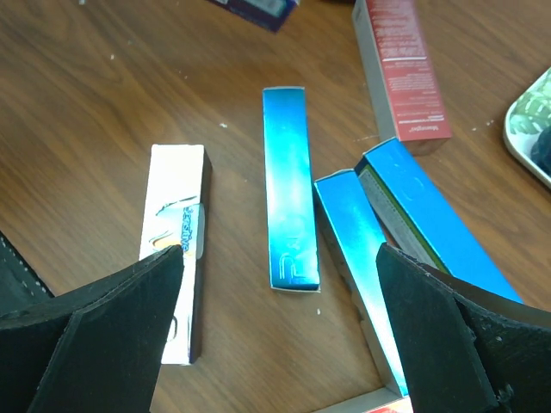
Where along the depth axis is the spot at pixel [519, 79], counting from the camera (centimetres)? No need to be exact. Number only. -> 41
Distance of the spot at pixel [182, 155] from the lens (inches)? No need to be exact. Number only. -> 12
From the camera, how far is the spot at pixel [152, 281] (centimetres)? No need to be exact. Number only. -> 12
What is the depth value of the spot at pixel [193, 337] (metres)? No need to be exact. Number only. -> 0.27
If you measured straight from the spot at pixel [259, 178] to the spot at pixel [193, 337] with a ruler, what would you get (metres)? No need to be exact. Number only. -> 0.16
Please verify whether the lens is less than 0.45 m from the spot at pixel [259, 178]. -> yes
